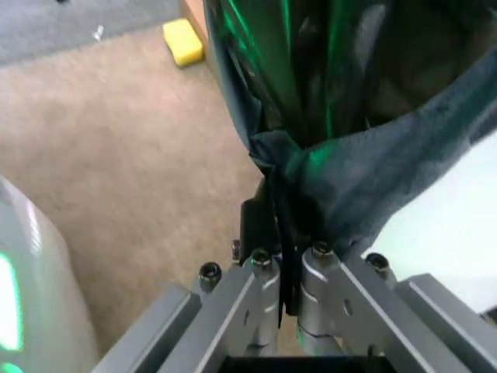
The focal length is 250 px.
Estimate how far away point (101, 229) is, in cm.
40.5
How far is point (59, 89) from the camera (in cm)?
54.4
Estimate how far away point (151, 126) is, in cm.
50.9
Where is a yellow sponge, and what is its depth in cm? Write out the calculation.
Position in the image: (182, 39)
Opposite edges: (170, 48), (196, 35)
Span in pixels = sqrt((196 - 170)**2 + (48 - 35)**2) = 29 px
Actual span ~ 6.7 cm
Distance from the camera = focal length * actual span / span in pixels = 250 * 6.7 / 29 = 57.8 cm
